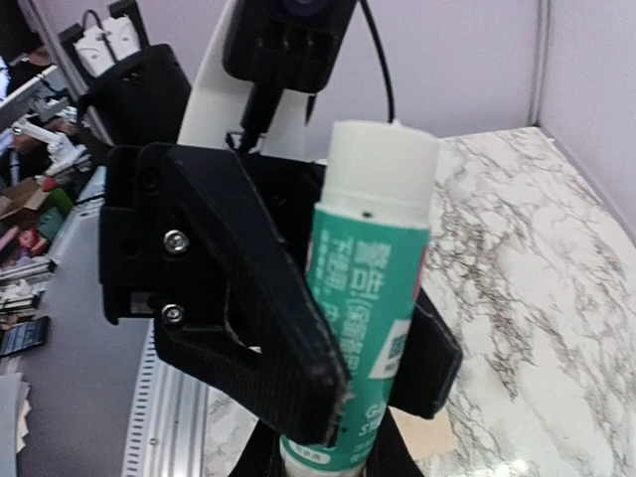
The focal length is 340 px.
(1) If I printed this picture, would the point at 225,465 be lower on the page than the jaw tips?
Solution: Yep.
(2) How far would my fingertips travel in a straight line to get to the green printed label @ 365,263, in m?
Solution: Approximately 0.067 meters.
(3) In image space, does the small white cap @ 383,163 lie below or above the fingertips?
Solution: Above.
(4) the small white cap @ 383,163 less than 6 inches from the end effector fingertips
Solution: Yep.
